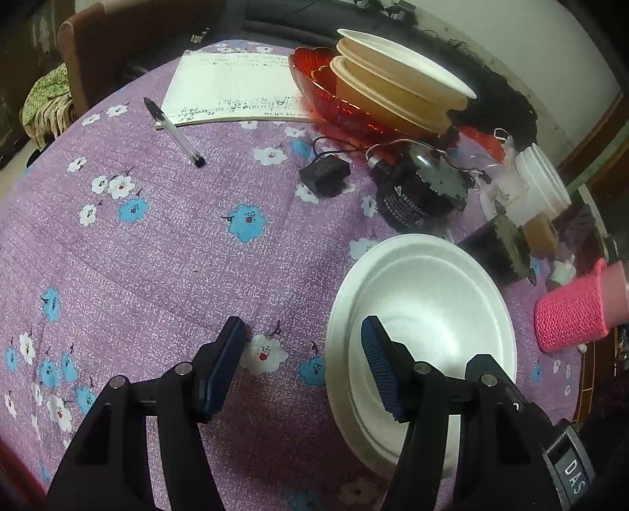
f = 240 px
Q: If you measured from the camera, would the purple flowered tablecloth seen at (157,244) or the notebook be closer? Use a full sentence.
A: In this photo, of the purple flowered tablecloth and the notebook, the one closer to the camera is the purple flowered tablecloth.
